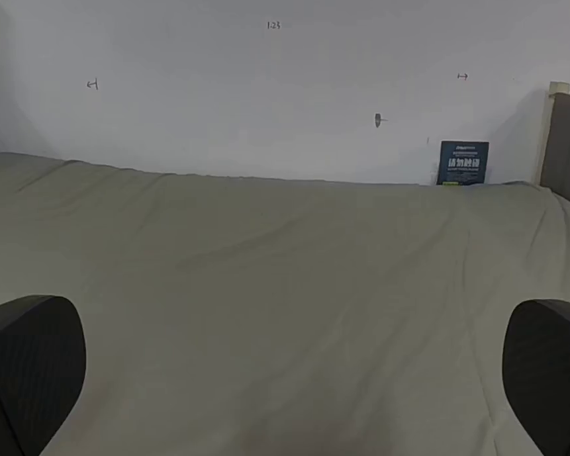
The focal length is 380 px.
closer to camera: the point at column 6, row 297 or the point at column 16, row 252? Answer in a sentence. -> Pretty sure it's the point at column 6, row 297.
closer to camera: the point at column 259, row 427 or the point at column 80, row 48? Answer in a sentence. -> Pretty sure it's the point at column 259, row 427.
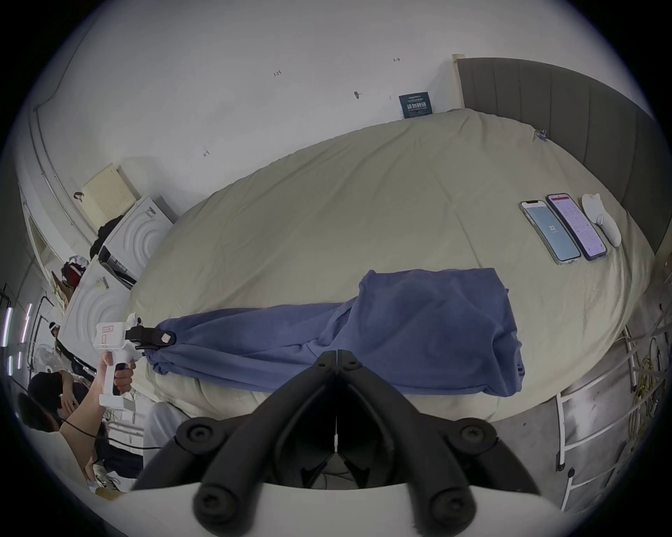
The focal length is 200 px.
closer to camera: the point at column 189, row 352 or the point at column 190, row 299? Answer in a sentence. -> Pretty sure it's the point at column 189, row 352.
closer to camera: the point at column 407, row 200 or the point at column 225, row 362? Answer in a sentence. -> Pretty sure it's the point at column 225, row 362.
